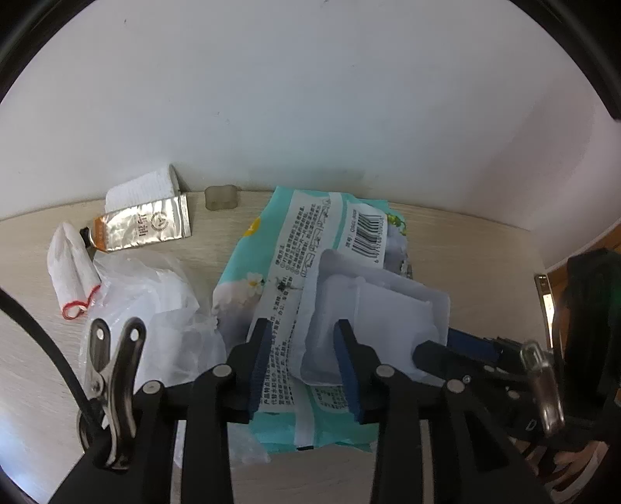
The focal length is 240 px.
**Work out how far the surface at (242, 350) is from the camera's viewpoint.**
Approx. 8.9cm

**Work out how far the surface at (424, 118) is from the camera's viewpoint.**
Approx. 13.9cm

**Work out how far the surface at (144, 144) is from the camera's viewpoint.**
Approx. 13.0cm

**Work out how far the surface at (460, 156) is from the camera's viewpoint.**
Approx. 17.5cm

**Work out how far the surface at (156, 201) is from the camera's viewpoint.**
Approx. 16.0cm

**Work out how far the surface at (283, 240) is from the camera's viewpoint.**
Approx. 14.1cm

